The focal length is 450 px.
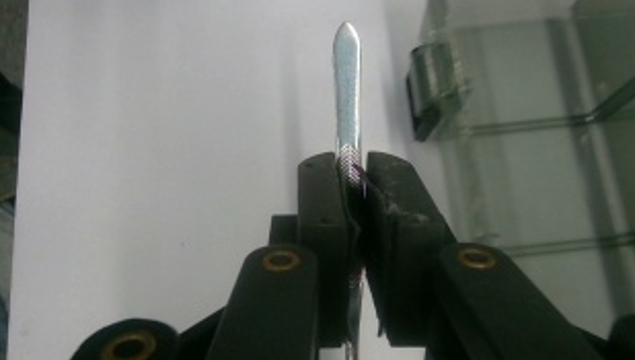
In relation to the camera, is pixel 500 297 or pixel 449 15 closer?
pixel 500 297

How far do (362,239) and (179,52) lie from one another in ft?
0.454

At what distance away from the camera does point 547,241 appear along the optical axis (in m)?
0.164

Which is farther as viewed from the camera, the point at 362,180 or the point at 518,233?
the point at 518,233

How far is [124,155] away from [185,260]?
5.2 centimetres

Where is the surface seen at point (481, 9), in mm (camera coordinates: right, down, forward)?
(68, -70, 188)

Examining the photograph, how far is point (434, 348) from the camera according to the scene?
0.078m

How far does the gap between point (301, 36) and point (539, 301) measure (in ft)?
0.518

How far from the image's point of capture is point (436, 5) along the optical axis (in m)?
0.151

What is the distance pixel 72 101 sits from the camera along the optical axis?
7.55 inches

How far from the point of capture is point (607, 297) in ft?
0.514

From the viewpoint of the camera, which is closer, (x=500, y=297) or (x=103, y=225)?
(x=500, y=297)

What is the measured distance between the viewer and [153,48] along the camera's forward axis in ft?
0.646

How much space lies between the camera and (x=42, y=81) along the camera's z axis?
19.5cm

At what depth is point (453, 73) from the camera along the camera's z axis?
0.143m

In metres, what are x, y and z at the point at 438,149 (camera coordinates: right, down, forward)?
(0.048, -0.012, 0.177)

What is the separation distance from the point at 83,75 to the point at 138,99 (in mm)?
29

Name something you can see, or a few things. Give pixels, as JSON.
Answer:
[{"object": "thin metal blade", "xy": [348, 87]}]
